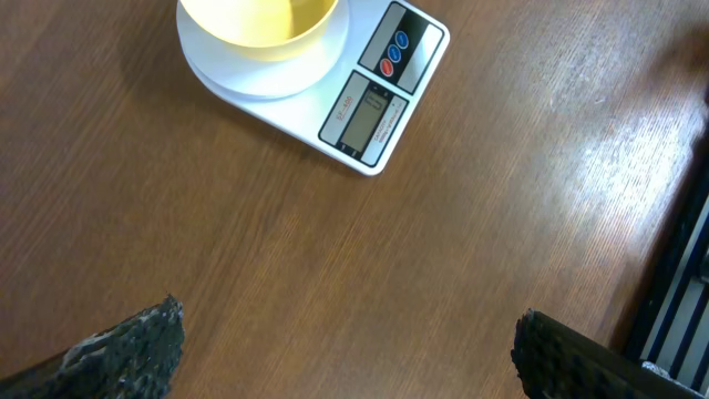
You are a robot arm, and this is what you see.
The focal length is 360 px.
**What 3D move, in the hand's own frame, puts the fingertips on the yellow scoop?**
Should be 6.7cm left, 7.0cm up and 25.1cm forward.

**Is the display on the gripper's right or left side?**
right

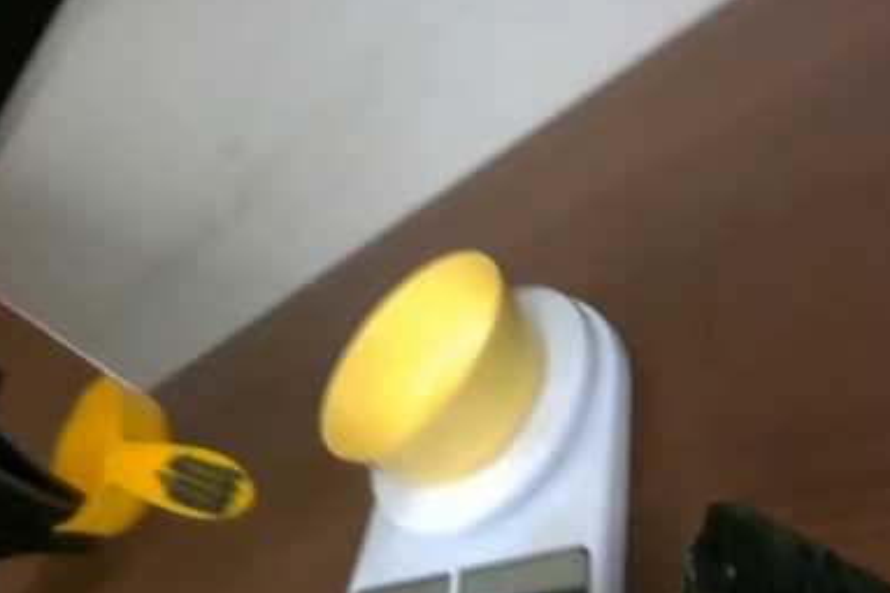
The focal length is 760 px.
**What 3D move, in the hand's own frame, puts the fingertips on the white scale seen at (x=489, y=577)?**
Should be 6.1cm right, 18.2cm down and 15.9cm forward.

